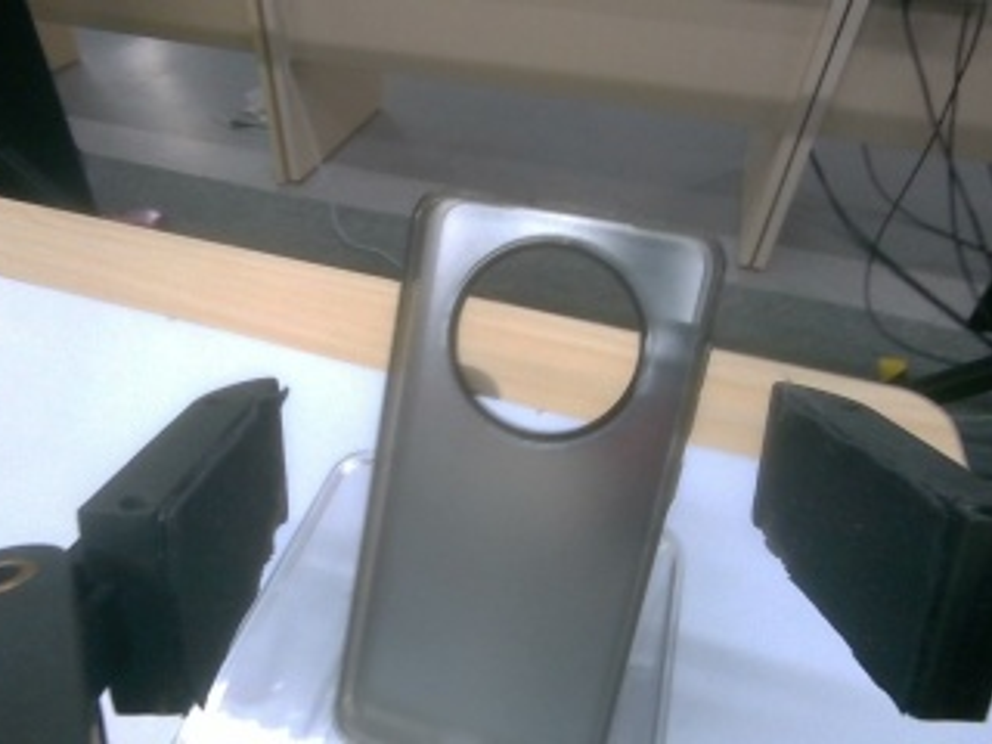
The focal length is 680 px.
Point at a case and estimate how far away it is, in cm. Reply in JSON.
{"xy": [525, 497], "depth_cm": 18.5}
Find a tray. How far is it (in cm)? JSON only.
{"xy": [317, 618], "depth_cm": 24.1}
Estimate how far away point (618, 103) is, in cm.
143.4
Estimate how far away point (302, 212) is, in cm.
170.6
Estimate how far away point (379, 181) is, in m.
1.83
